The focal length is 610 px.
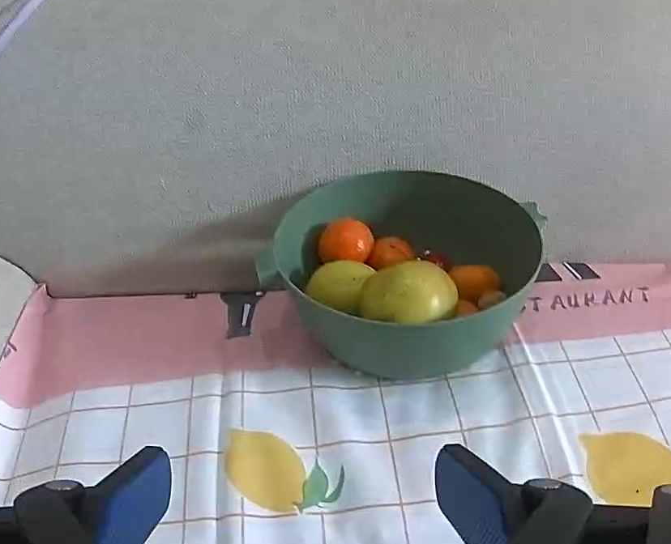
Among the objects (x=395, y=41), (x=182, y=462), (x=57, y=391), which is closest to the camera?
(x=182, y=462)

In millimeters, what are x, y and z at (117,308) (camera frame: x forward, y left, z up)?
(526, 199, -32)

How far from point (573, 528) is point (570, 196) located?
1.641ft

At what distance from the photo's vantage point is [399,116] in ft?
1.64

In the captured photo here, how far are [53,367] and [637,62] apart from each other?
1.963 ft

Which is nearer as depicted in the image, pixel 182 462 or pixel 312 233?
pixel 182 462

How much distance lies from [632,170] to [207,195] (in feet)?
1.31

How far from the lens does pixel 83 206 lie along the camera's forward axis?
1.670 ft

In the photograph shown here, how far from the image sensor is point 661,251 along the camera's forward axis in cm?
56.5

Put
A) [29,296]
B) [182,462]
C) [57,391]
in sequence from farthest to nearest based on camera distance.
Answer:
1. [29,296]
2. [57,391]
3. [182,462]

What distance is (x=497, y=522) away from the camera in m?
0.10

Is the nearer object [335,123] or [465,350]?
[465,350]

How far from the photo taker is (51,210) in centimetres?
51.0

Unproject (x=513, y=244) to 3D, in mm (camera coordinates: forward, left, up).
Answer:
(463, -141, 23)

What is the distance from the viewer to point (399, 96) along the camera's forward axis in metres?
0.49

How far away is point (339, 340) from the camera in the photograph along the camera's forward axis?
1.307 feet

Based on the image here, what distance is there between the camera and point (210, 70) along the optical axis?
18.86 inches

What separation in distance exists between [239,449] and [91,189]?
0.906 feet

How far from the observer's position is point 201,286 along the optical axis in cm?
54.4

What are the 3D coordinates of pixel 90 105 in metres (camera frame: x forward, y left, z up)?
(0.479, 0.211, 0.148)

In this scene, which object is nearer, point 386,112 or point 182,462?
point 182,462

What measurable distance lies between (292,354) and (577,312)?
0.24 meters

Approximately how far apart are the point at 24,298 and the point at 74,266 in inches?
2.28
